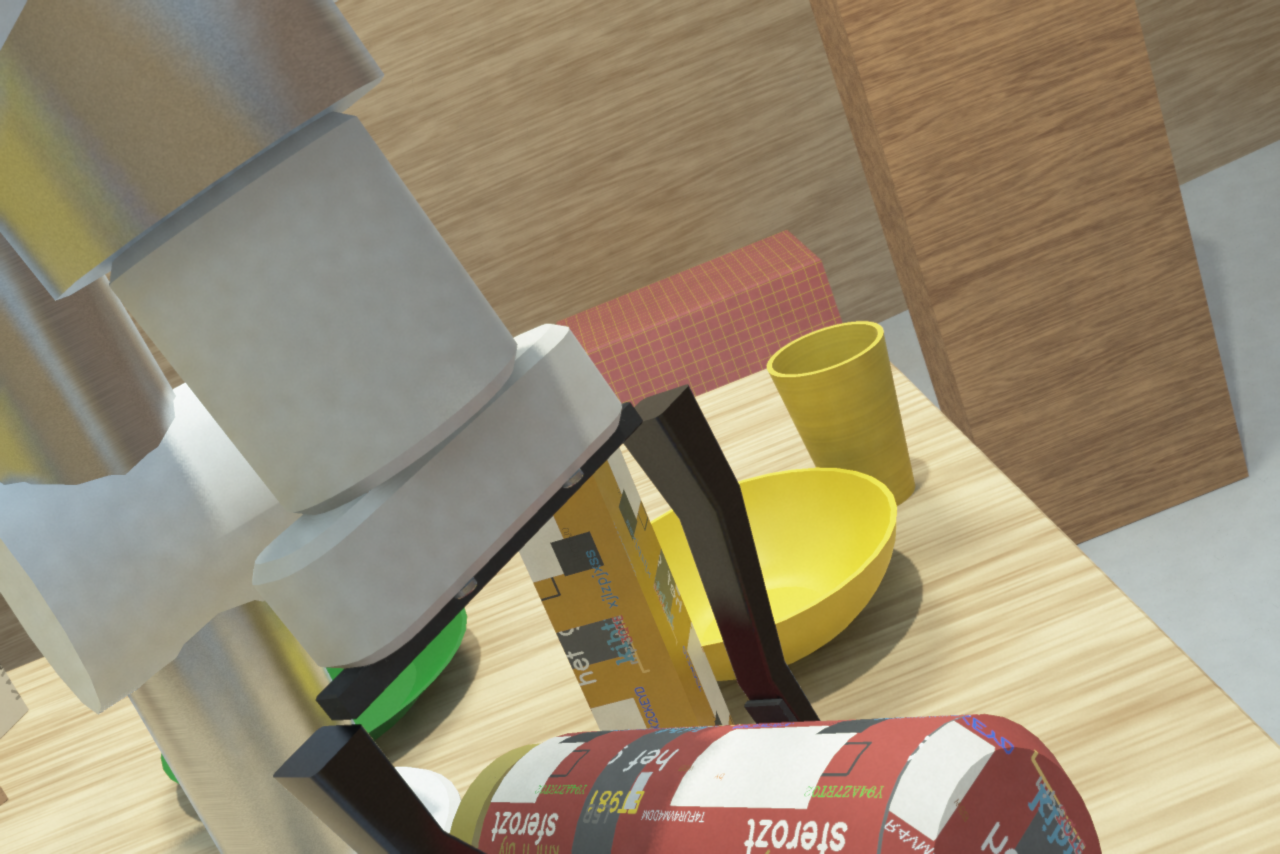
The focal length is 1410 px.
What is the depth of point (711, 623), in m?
0.73
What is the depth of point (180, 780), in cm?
56.9
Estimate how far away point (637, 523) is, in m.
0.56
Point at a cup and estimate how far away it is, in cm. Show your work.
Location: (846, 402)
Endpoints: (797, 429), (899, 408)
Size in pixels = √((899 - 797)² + (429 - 408)²) = 104 px
Real size ≈ 5.7 cm
Distance = focal length × real size / size in pixels = 1410 × 5.7 / 104 = 77.3 cm
